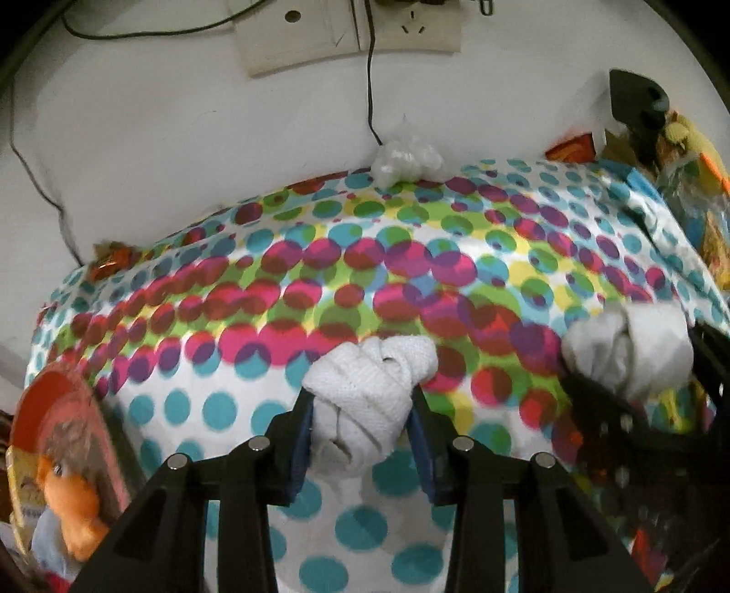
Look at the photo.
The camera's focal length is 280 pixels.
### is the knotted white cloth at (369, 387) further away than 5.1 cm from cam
Yes.

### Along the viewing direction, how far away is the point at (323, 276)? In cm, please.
Around 17.8 cm.

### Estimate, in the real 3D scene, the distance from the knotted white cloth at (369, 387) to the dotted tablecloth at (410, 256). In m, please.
Around 0.109 m.

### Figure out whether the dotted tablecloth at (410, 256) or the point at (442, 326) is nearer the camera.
The point at (442, 326).

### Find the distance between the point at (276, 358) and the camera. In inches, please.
Around 6.0 in.

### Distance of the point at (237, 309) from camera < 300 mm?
Yes.

